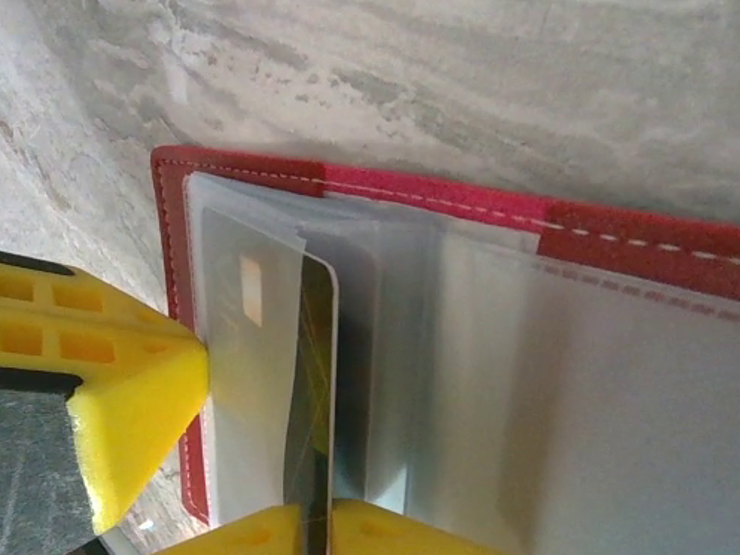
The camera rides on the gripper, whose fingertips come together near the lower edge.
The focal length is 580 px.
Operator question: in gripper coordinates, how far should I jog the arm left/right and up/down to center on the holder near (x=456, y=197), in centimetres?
To center the holder near (x=456, y=197) on the tool axis, the gripper moves 1.9 cm right and 5.2 cm up.

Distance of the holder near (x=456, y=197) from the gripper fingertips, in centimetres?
The fingertips are 5.6 cm from the holder near (x=456, y=197).

